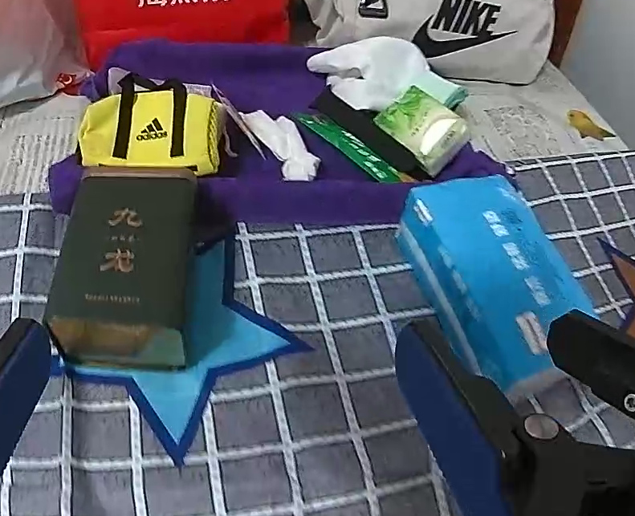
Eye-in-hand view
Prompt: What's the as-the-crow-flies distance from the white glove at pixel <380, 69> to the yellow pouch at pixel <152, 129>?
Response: ~22.3 centimeters

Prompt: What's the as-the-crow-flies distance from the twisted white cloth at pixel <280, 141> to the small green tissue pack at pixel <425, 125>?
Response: ~12.7 centimeters

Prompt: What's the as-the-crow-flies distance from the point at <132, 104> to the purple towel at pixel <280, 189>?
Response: ~13.9 centimeters

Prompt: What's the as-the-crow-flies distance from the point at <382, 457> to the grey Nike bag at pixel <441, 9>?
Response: ~44.9 centimeters

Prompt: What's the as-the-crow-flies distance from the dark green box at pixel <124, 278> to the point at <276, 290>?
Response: ~11.3 centimeters

